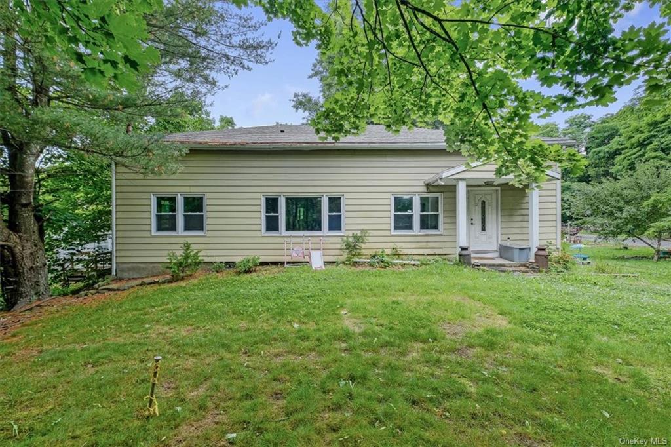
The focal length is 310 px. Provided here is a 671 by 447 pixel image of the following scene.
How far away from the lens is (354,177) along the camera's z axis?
9.44 m

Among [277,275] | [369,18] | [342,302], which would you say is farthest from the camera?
[277,275]

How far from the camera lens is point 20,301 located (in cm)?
686

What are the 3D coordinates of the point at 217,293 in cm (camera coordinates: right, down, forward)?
(-237, 140, 614)

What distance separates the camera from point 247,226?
9305mm

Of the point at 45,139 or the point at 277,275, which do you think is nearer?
the point at 45,139

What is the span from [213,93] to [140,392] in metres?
7.36

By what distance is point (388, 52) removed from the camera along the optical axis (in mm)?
3529

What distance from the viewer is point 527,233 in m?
9.64

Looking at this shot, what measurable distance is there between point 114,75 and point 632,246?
2228 centimetres

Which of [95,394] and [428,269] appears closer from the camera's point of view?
[95,394]

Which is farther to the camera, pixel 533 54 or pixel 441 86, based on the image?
pixel 441 86

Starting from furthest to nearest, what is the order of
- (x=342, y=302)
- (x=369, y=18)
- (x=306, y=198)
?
(x=306, y=198)
(x=342, y=302)
(x=369, y=18)

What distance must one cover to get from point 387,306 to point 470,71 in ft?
11.6

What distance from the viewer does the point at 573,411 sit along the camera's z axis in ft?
8.22

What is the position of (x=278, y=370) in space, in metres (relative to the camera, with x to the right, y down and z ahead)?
(-0.59, 1.52, 3.16)

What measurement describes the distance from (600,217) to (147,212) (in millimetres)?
17492

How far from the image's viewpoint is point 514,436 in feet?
7.39

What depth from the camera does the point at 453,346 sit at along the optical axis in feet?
12.0

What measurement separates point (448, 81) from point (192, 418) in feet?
14.6

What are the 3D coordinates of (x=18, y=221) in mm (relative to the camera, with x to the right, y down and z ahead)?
(-7264, -38, 7008)

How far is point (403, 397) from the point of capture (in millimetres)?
2678

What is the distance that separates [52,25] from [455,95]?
4.00m
